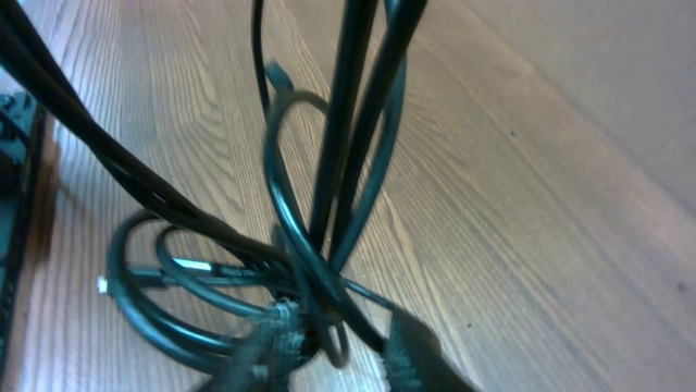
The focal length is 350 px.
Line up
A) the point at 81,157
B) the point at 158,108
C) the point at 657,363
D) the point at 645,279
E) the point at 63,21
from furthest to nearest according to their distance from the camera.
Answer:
1. the point at 63,21
2. the point at 158,108
3. the point at 81,157
4. the point at 645,279
5. the point at 657,363

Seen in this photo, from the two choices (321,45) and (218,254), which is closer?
(218,254)

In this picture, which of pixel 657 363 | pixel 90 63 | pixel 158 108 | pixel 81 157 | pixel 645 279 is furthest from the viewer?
pixel 90 63

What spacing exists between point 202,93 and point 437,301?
0.408 metres

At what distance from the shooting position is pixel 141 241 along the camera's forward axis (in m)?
0.353

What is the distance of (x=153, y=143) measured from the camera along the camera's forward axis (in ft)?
1.410

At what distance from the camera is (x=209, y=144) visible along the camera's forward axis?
43.7 cm

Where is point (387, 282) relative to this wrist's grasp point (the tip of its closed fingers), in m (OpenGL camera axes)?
(0.042, -0.053, -0.256)

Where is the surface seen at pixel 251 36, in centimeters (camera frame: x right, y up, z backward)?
(-15.6, 26.4, -58.9)

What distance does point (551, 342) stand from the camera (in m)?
0.330

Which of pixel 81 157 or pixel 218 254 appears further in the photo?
pixel 81 157

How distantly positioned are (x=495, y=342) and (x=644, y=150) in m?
0.377

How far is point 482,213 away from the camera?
41.3 centimetres

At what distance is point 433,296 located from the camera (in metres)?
0.346

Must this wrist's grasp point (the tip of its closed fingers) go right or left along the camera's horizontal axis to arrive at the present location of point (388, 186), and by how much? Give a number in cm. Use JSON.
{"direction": "right", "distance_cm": 5.2}

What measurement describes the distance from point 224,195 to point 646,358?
45.0 cm

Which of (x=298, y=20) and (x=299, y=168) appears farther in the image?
(x=298, y=20)

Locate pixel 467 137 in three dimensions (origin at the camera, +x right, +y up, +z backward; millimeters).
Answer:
(169, 78, -489)

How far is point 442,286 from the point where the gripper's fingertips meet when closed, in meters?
0.282

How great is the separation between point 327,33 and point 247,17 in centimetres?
14.7

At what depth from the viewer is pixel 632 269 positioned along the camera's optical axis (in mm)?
387

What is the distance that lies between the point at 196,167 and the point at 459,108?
0.376 m

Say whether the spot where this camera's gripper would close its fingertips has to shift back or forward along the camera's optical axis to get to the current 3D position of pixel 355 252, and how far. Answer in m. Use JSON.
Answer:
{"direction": "forward", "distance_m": 0.273}

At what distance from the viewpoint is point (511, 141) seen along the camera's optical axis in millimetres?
495

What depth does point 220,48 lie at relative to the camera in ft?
1.836

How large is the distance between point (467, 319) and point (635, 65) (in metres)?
0.430

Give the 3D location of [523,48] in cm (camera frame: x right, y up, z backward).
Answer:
(32.4, 26.4, -63.6)
